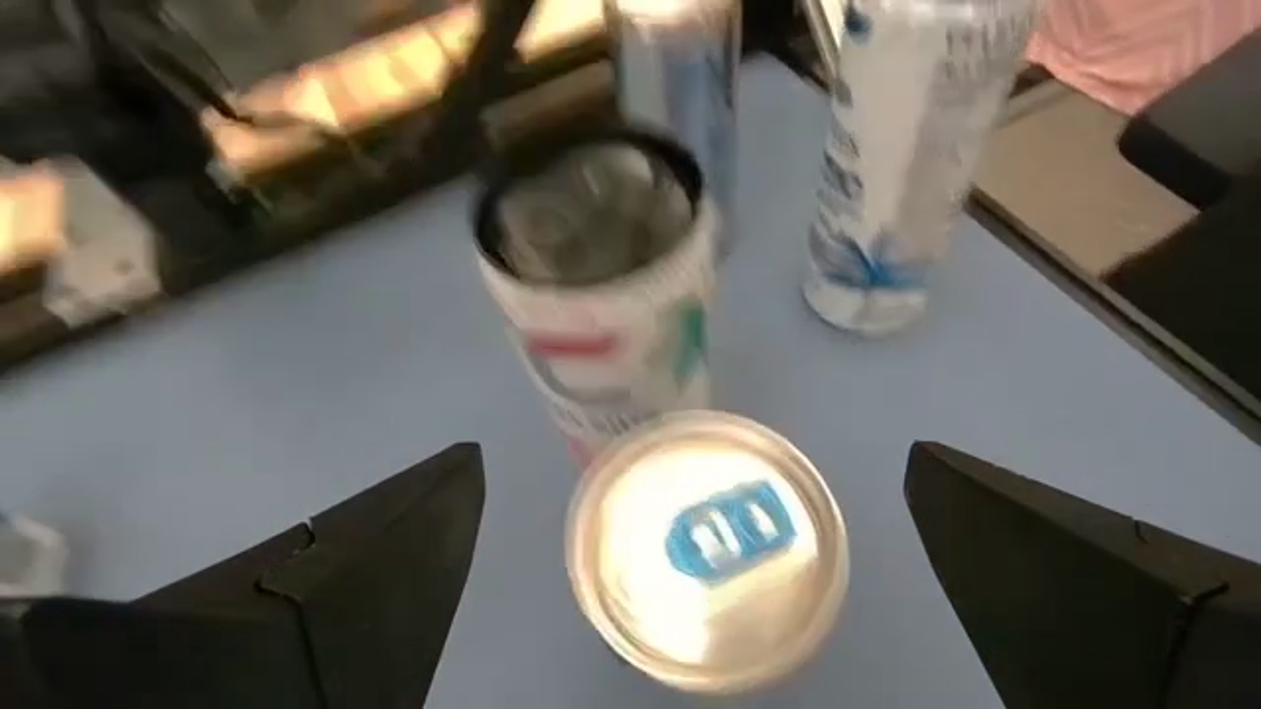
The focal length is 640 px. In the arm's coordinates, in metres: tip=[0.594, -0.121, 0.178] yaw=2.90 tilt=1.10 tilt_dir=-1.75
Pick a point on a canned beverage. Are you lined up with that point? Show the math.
Canned beverage: pixel (597, 219)
Going straight down, the gripper lands at: (700, 509)
Offset right in the image: about -0.017 m
Offset up in the image: about 0.062 m
Image right, in the arm's axes = (cos(yaw), sin(yaw)) = (cos(2.90), sin(2.90)) = (-0.971, 0.239)
Image up, in the arm's axes = (-sin(yaw), cos(yaw)) = (-0.239, -0.971)
Move = offset right * image right + offset up * image up = -0.017 * (-0.971, 0.239) + 0.062 * (-0.239, -0.971) = (0.002, -0.064) m
Target = tip + move = (0.594, -0.121) + (0.002, -0.064) = (0.596, -0.185) m
Distance to move = sqrt(0.002^2 + (-0.064)^2) = 0.064 m
Lined up (within 0.02 m)? 0.064 >= 0.02, so no
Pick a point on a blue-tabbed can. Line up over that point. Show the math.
Blue-tabbed can: pixel (676, 36)
Going straight down, the gripper lands at: (700, 509)
Offset right in the image: about 0.006 m, ignoring height (the point only appears left of the landing spot because of the viewpoint)
Offset up in the image: about 0.186 m
Image right, in the arm's axes = (cos(yaw), sin(yaw)) = (cos(2.90), sin(2.90)) = (-0.971, 0.239)
Image up, in the arm's axes = (-sin(yaw), cos(yaw)) = (-0.239, -0.971)
Move = offset right * image right + offset up * image up = 0.006 * (-0.971, 0.239) + 0.186 * (-0.239, -0.971) = (-0.050, -0.179) m
Target = tip + move = (0.594, -0.121) + (-0.050, -0.179) = (0.544, -0.300) m
Distance to move = sqrt((-0.050)^2 + (-0.179)^2) = 0.186 m
Lined up before the move (within 0.02 m)? 0.186 >= 0.02, so no
